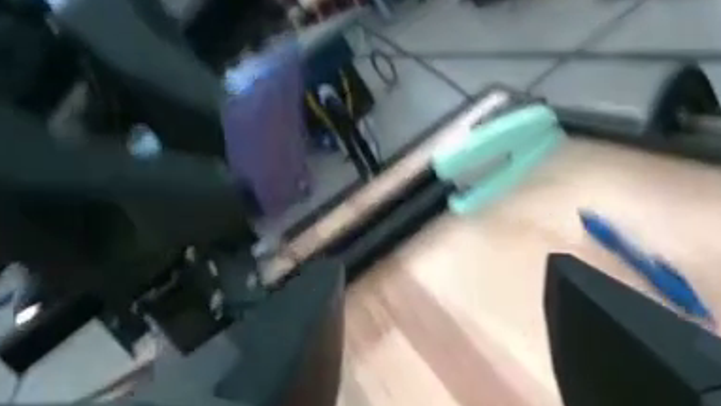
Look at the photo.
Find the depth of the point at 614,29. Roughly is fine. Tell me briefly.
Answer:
In this image, the depth of the point at 614,29 is roughly 117 inches.
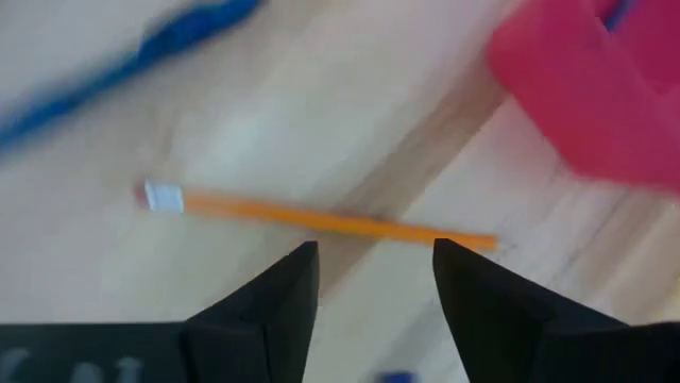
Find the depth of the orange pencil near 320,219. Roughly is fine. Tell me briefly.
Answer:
In this image, the depth of the orange pencil near 320,219 is roughly 7 inches.
